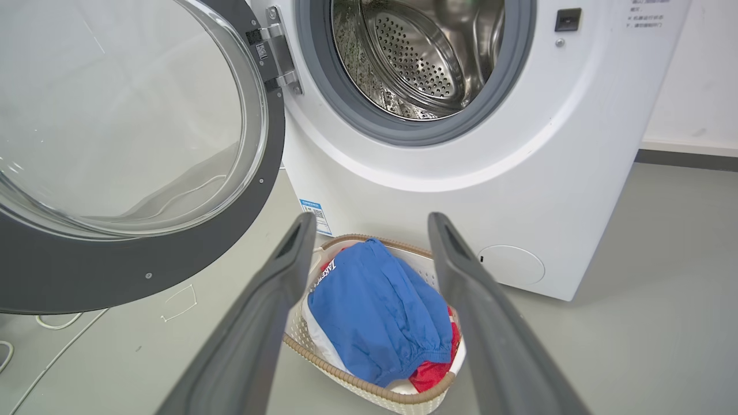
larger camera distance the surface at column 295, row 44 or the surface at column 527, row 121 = surface at column 295, row 44
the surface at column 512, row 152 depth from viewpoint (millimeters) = 407
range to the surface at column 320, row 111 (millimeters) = 542
